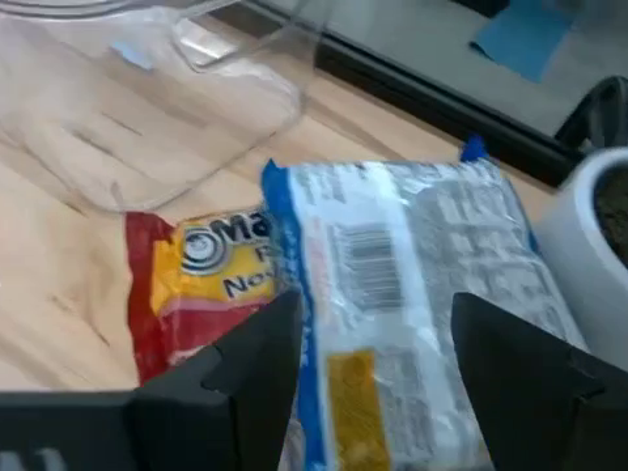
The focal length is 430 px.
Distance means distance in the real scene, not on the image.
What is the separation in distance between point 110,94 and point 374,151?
164mm

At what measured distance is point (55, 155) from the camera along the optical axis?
23.3cm

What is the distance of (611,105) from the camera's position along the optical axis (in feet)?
0.888

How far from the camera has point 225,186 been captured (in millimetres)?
230

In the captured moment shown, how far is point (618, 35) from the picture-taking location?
2230 millimetres

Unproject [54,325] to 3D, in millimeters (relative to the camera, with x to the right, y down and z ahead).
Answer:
(-105, 36, 178)

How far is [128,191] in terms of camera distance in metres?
0.222

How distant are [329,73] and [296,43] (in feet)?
0.125

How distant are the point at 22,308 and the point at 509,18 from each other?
264.5cm

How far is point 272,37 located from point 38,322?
24.3 cm

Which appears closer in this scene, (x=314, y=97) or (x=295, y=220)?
(x=295, y=220)

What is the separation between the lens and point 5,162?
0.743ft

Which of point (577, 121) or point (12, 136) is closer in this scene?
point (12, 136)

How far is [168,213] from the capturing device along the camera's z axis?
0.215 metres

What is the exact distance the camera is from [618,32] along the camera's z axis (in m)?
2.266

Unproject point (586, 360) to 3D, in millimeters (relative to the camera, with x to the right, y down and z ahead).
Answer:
(45, 21, 67)

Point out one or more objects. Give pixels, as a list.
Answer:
- blue-and-white noodle packet (418,262)

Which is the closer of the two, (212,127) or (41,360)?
(41,360)
